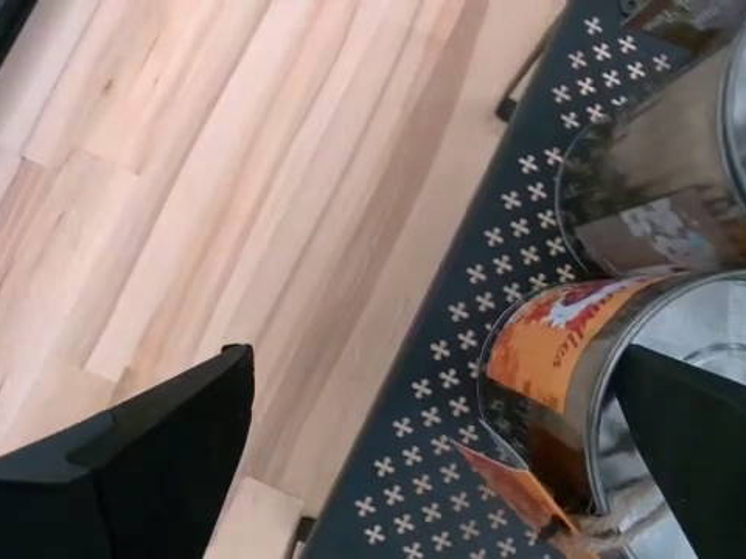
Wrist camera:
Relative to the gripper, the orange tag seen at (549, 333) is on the right.
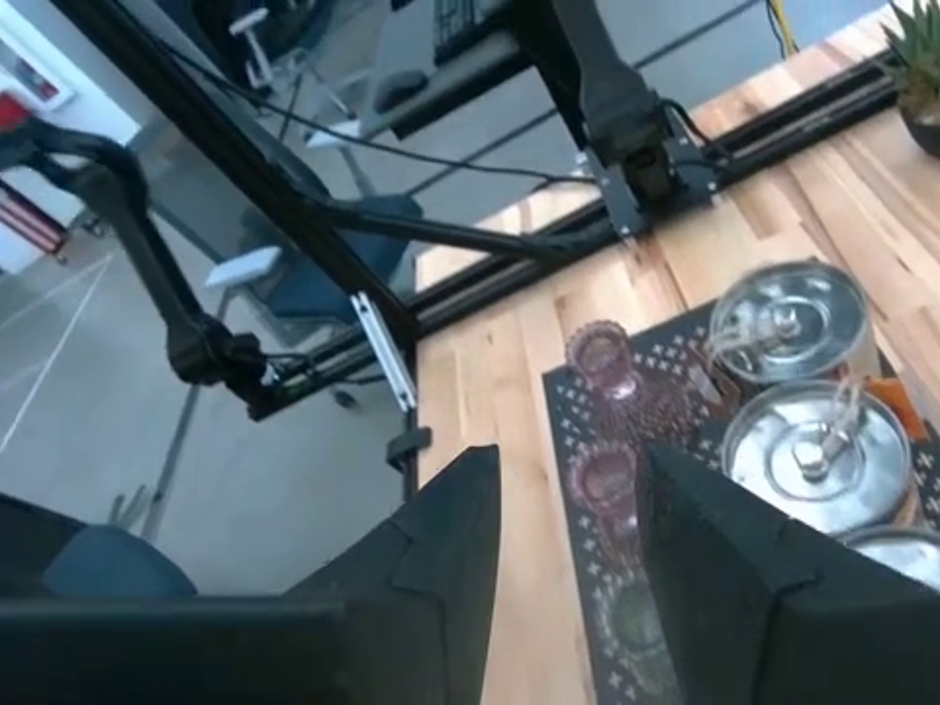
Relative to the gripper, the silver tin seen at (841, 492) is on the right.
